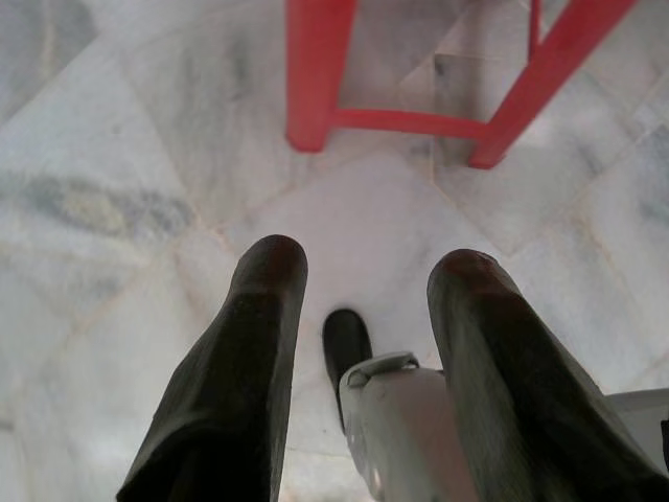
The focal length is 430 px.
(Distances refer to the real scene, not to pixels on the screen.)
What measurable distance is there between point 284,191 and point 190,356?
1.964 feet

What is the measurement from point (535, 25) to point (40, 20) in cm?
75.4

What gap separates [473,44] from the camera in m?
0.677

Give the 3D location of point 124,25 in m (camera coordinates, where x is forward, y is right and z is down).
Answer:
(0.678, -0.338, -0.361)

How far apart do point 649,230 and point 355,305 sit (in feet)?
1.591

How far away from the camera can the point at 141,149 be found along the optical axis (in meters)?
0.662

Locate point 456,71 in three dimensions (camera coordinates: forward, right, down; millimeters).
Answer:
(674, 195, -285)

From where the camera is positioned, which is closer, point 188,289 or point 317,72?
point 317,72

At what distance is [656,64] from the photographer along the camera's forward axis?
0.681 meters

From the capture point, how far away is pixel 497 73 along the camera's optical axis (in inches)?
26.63

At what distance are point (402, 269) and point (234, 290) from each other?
1.904 ft

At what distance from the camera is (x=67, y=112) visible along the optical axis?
66.7 cm

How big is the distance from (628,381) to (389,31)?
2.198 feet

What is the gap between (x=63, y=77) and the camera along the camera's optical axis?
67.2cm

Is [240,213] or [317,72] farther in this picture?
[240,213]

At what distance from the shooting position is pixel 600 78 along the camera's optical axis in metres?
0.680

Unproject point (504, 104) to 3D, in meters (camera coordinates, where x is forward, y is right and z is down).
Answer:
(0.480, 0.194, -0.166)

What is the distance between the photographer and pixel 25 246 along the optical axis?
65.1 centimetres

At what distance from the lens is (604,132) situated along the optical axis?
26.58 inches

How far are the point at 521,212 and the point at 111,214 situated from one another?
640mm

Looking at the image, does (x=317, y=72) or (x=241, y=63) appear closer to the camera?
(x=317, y=72)
